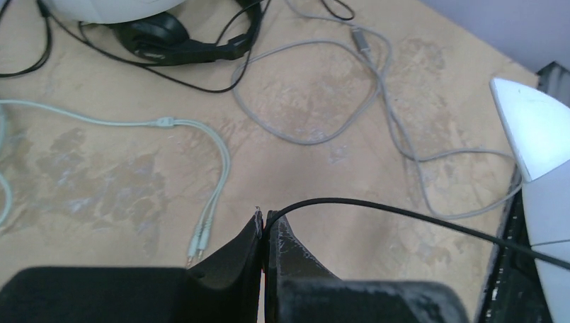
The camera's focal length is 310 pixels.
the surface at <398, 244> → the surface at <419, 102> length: 22.0 cm
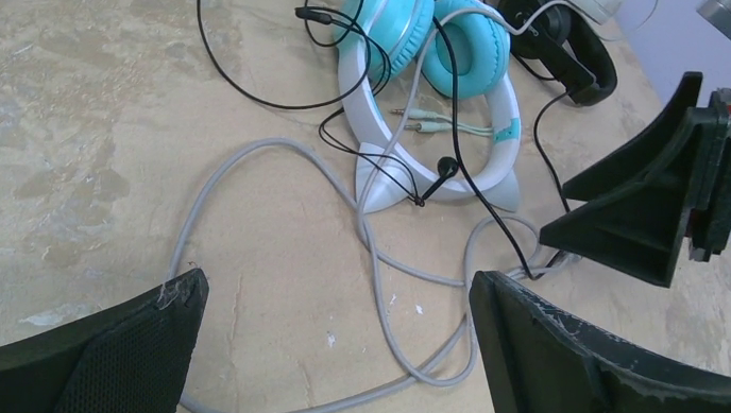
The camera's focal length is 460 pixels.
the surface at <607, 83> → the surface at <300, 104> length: 42.8 cm
